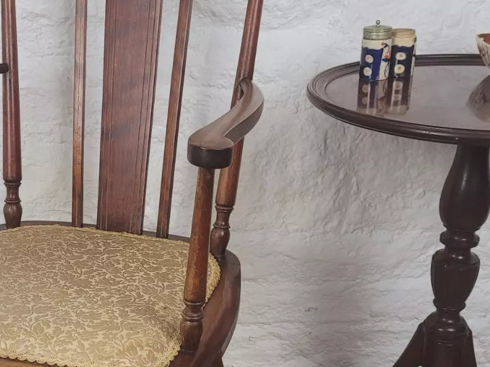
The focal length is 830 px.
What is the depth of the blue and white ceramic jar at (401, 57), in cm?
143.6
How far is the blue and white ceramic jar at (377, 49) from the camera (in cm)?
142.9
